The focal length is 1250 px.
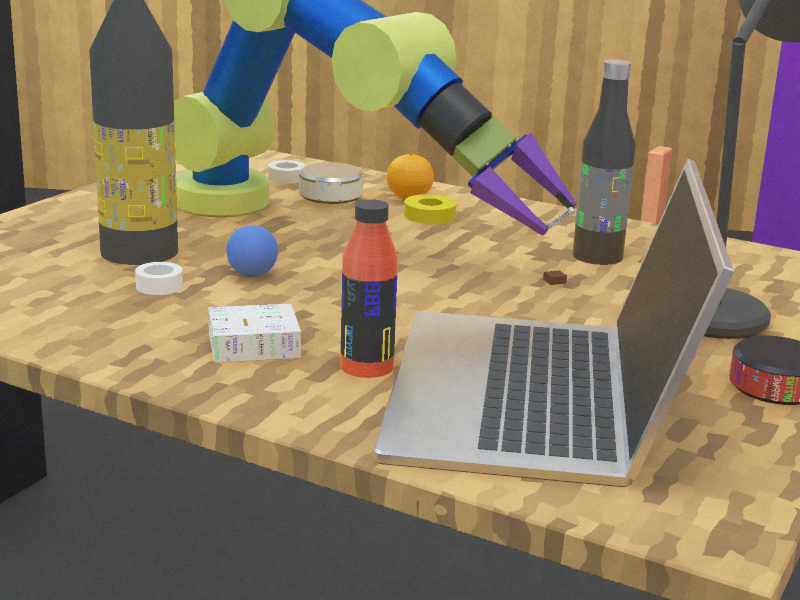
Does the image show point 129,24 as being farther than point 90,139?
No

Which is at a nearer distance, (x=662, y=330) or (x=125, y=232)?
(x=662, y=330)

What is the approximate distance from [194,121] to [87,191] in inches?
8.27

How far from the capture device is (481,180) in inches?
51.25

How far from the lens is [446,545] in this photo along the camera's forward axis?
244.2 centimetres

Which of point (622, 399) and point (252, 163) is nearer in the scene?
point (622, 399)

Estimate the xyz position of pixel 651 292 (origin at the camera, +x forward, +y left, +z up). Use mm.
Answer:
(1120, -226, 7)

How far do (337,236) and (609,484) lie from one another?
0.629m

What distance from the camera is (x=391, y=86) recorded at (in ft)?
4.306

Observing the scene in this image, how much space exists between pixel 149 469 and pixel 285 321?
158.5 centimetres

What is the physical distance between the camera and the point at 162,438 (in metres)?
2.804

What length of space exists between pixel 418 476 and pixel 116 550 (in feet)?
5.081

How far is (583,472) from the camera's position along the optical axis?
0.974m

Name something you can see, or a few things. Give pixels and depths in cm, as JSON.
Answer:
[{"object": "laptop", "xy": [562, 371], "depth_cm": 114.2}, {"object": "ball", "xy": [252, 250], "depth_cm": 133.9}]

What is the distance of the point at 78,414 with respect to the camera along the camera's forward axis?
114.06 inches

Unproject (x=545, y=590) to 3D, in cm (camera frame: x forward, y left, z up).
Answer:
(231.4, -27.0, -54.0)

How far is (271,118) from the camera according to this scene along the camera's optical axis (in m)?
1.586

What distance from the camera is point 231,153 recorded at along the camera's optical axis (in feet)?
5.076
